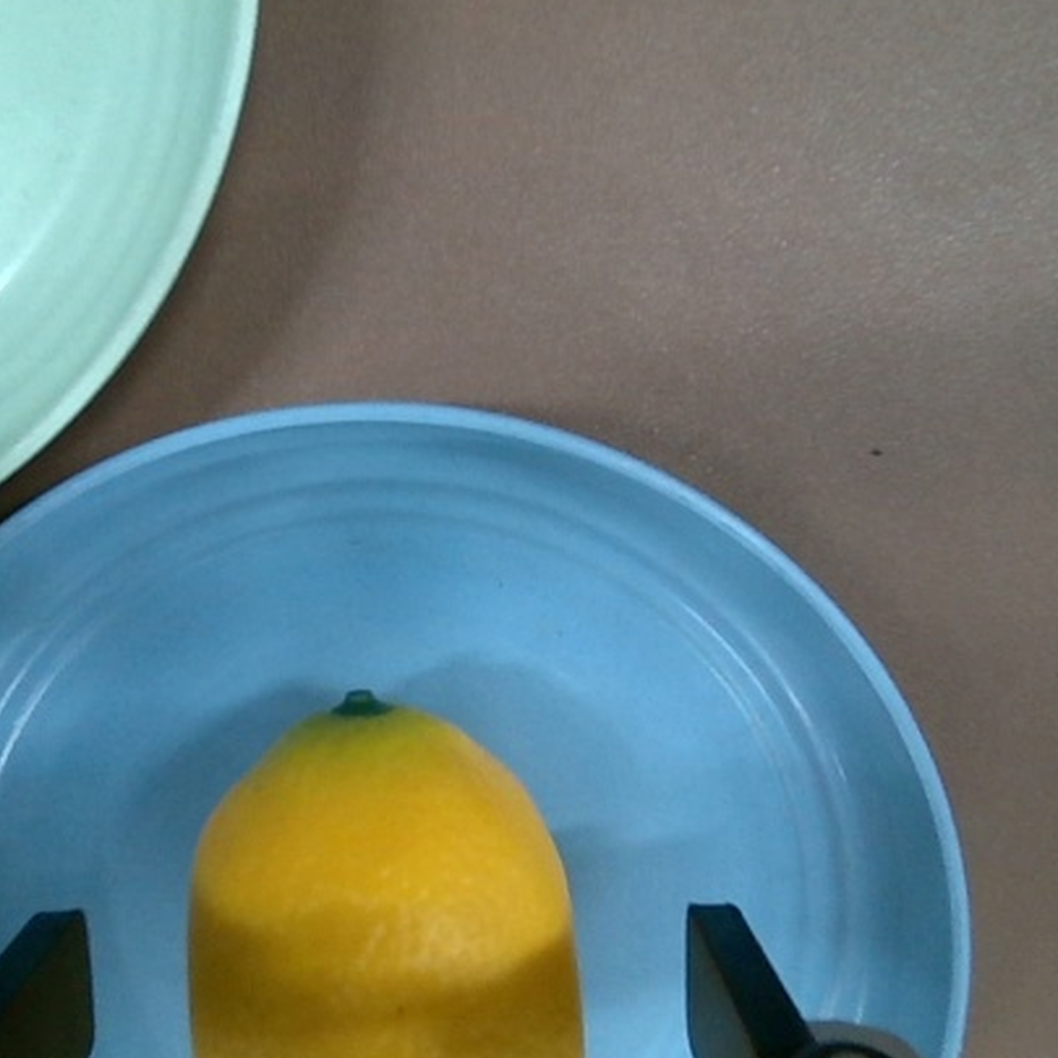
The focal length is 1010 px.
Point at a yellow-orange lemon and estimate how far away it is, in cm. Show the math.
Pixel: (385, 931)
Edge pixels: (189, 937), (573, 937)
Size in the image = 573 − 189 = 384 px
True size ≈ 5.7 cm
Distance from the camera = focal length × true size / size in the image = 1010 × 5.7 / 384 = 15.0 cm
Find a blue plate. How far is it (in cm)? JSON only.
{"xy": [737, 711], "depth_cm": 17.1}
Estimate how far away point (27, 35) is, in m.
0.160
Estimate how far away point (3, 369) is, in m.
0.162
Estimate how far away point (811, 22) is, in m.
0.164
